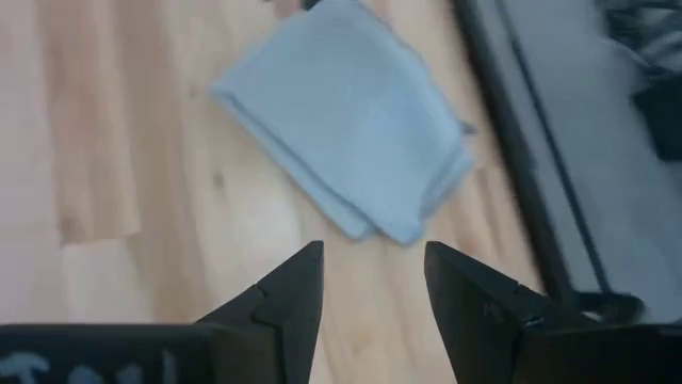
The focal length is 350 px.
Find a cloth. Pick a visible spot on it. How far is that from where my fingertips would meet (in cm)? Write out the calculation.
Where the fingertips would meet: at (375, 252), depth ≈ 10.9 cm
Cloth: at (330, 94), depth ≈ 32.1 cm
Forward = object depth - fingertip depth = 32.1 - 10.9 = 21.2 cm
Right of the fingertips ≈ -2.1 cm
Down from the fingertips ≈ -11.1 cm
Straight-line distance = √(forward² + right² + down²) = √(21.2² + (-2.1)² + (-11.1)²) = 24.0 cm
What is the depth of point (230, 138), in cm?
27.6
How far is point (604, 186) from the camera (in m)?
1.86
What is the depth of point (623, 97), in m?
2.16
